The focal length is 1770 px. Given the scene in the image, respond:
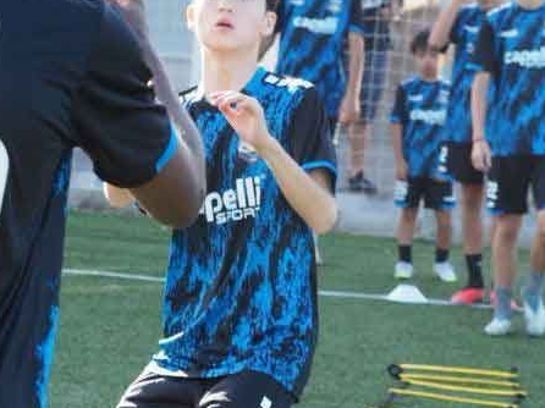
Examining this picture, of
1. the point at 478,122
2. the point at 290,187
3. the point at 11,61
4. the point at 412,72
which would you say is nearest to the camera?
the point at 11,61

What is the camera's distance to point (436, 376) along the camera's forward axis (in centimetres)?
749

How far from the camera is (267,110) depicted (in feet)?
13.3

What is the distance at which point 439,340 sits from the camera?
8.48 metres

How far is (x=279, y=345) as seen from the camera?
12.6 feet

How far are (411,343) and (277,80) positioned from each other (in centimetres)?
429

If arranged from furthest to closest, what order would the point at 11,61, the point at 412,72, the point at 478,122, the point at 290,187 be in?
1. the point at 412,72
2. the point at 478,122
3. the point at 290,187
4. the point at 11,61

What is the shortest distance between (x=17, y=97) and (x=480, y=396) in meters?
5.31

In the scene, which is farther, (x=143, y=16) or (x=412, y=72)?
(x=412, y=72)

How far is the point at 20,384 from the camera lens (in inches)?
82.7

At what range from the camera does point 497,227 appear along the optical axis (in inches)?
344

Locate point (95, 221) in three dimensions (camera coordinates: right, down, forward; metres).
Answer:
(-1.17, 0.12, 11.66)

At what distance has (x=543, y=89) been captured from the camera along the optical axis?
866 cm

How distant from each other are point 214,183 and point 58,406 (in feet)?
8.30

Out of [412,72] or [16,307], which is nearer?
[16,307]

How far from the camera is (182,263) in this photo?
12.9 feet

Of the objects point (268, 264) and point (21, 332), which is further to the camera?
point (268, 264)

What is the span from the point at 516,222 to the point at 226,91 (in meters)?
4.89

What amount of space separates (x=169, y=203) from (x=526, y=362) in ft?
19.6

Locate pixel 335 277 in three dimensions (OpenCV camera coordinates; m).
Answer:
(0.36, 0.42, 10.18)

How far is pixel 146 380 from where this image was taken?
3.86 meters

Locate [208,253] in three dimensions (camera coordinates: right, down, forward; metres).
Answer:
(-0.14, 0.11, 3.91)

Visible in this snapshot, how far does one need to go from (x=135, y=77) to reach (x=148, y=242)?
28.7 ft
